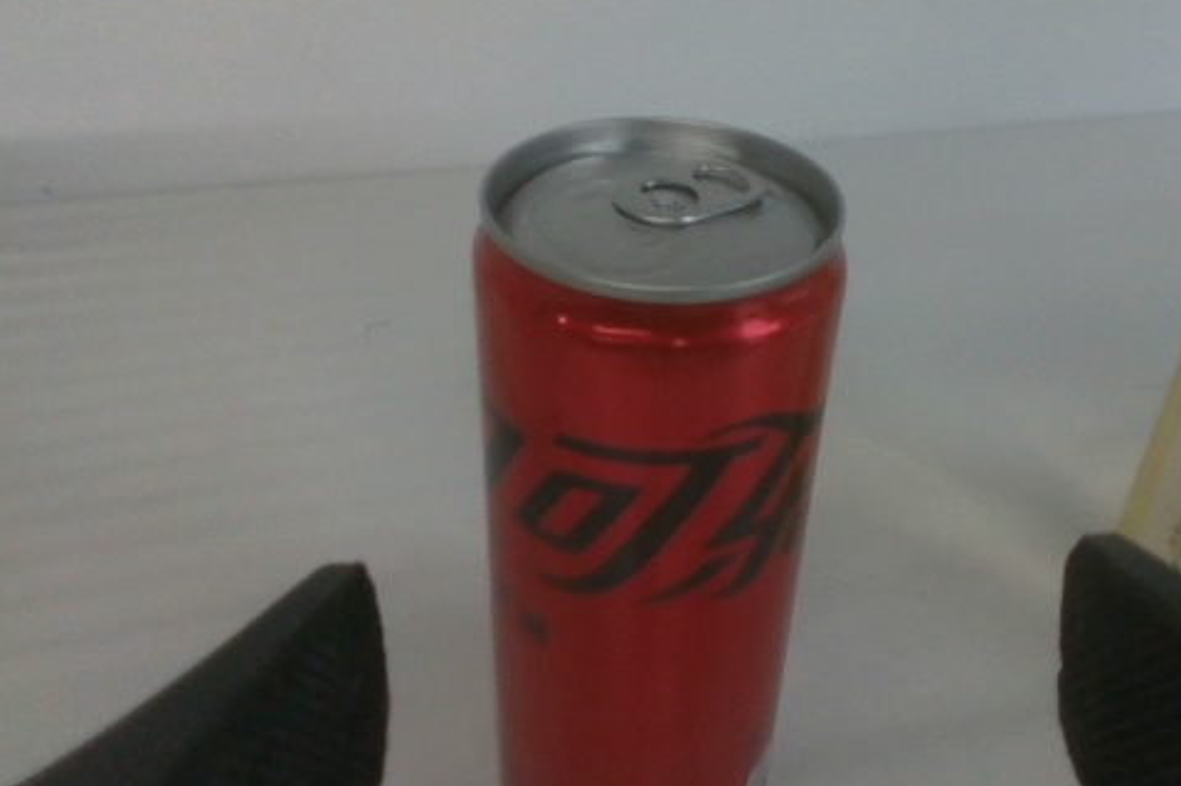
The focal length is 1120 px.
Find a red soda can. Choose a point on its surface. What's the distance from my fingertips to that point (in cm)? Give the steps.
Where the fingertips would meet: pixel (726, 636), depth ≈ 11.9 cm
Red soda can: pixel (659, 252), depth ≈ 16.2 cm
Ahead = object depth - fingertip depth = 16.2 - 11.9 = 4.3 cm
Right of the fingertips ≈ -0.8 cm
Down from the fingertips ≈ -4.5 cm
Total distance = √(ahead² + right² + down²) = √(4.3² + (-0.8)² + (-4.5)²) = 6.3 cm
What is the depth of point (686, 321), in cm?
15.4
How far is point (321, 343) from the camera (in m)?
0.385
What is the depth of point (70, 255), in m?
0.422
